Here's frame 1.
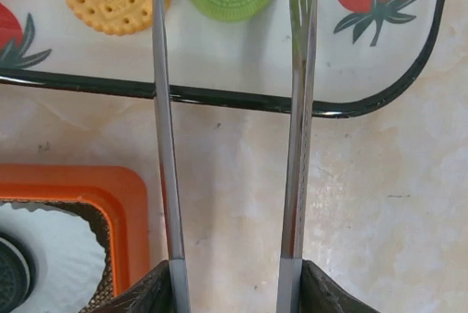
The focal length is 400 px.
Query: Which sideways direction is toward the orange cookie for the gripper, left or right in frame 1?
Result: left
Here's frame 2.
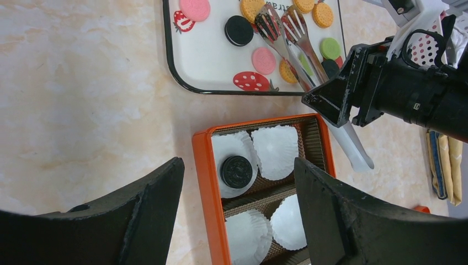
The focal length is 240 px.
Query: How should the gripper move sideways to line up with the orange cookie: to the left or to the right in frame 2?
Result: right
